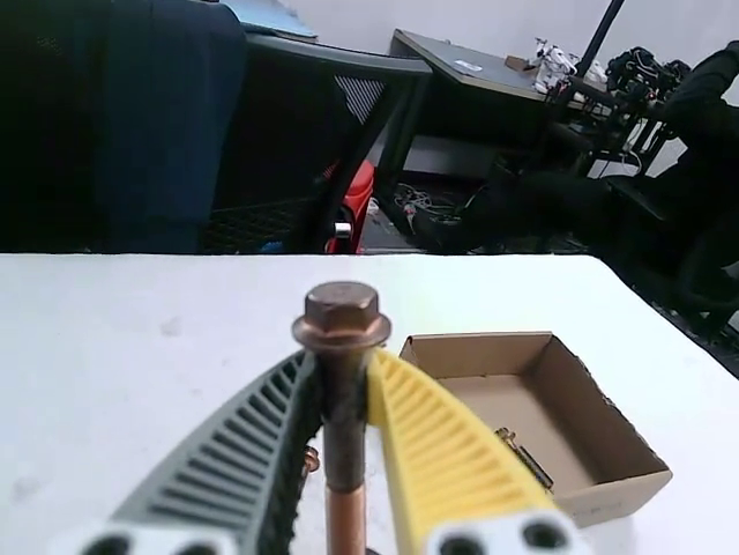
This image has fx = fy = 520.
The camera's distance to the copper-coloured bolt seen at (342, 318) comes out to 10.8 centimeters.
Going straight from point (124, 143) to the copper-coloured bolt seen at (342, 318) covers 41.4 centimeters.
The camera is separated from point (117, 51) by 42.2 centimeters.
Looking at point (124, 143) and point (353, 205), what sits nearer the lens is point (124, 143).
The distance separating point (590, 285) and point (327, 274) is roughly 36.5 centimeters.
As far as I can tell, point (101, 315) is 39.4 centimeters from the camera.
Straight-line distance, point (117, 51) to point (453, 147): 217.9 centimeters.
